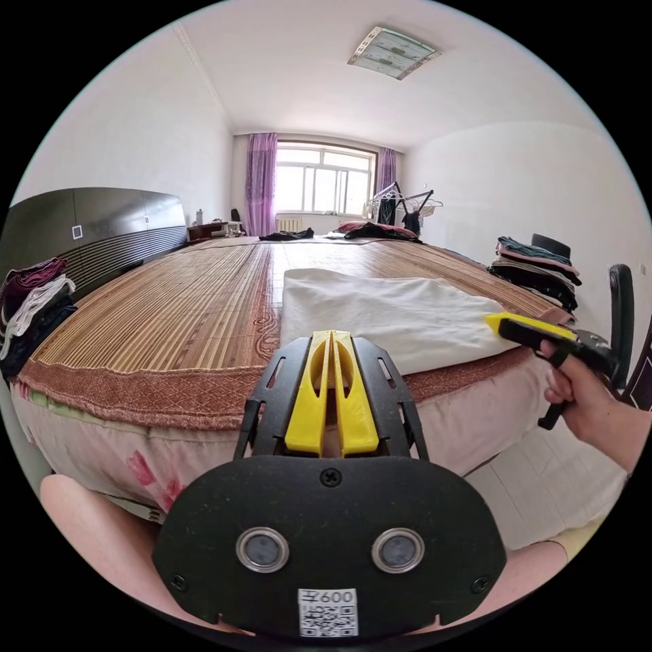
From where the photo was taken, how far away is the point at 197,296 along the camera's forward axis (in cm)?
47.1

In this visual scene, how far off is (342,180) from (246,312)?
20.554 feet

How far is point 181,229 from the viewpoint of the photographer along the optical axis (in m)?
2.10

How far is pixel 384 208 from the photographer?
3606 mm

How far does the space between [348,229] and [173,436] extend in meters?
2.59

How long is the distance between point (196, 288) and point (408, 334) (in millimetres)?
636

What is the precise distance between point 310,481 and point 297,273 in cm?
52.3

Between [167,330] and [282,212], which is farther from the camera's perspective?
[282,212]

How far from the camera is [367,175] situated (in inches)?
184.95

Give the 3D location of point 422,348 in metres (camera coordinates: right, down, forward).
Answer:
(0.138, 0.023, 0.268)

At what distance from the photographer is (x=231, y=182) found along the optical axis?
3.84 m

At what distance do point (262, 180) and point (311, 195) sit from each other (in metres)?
1.49

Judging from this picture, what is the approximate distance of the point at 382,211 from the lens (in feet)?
11.97

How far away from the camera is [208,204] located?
298.4 centimetres

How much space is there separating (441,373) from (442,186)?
5.08 meters

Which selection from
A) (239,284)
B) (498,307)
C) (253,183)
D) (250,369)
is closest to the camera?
(250,369)

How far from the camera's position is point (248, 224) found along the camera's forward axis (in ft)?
14.66

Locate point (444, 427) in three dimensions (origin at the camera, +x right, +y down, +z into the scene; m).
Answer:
(0.152, 0.126, 0.211)

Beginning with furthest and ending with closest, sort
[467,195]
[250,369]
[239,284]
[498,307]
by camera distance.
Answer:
[467,195] > [239,284] > [498,307] > [250,369]

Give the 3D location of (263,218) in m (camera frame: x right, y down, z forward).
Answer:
(-1.832, -3.139, 4.554)

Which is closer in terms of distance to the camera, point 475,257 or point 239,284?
point 239,284

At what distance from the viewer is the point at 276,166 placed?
12.785ft

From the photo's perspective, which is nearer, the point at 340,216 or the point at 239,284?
the point at 239,284
